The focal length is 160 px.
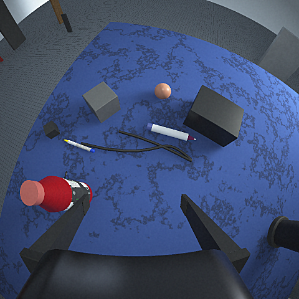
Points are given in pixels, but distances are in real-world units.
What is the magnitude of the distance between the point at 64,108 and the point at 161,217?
35.3cm

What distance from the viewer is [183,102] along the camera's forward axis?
0.37 metres

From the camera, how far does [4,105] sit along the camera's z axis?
4.466 feet

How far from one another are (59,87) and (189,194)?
1.451 feet

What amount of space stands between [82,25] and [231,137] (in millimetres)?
2863

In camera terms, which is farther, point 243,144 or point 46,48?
point 46,48

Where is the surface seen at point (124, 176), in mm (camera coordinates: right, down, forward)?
(-52, 56, 314)

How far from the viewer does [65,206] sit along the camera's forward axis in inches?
7.32

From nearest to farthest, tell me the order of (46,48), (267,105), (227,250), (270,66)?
(227,250)
(267,105)
(270,66)
(46,48)

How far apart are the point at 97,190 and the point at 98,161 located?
0.207 feet

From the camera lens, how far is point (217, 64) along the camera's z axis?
1.392 feet

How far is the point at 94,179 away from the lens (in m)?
0.31

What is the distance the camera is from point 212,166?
33.1 cm

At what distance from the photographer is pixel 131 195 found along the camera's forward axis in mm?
305

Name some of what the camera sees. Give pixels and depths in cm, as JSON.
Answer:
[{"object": "marker", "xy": [169, 132], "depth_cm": 33.0}, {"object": "ball", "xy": [162, 91], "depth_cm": 33.5}, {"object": "bottle", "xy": [53, 193], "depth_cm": 16.4}, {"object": "pen", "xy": [79, 146], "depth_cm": 31.9}, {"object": "block", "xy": [102, 101], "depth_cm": 29.6}, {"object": "box", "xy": [215, 116], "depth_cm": 29.2}]

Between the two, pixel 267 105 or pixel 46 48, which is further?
pixel 46 48

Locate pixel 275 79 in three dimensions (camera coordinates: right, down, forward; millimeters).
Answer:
(521, -280, 442)

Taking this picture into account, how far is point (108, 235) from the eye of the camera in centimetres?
27.8
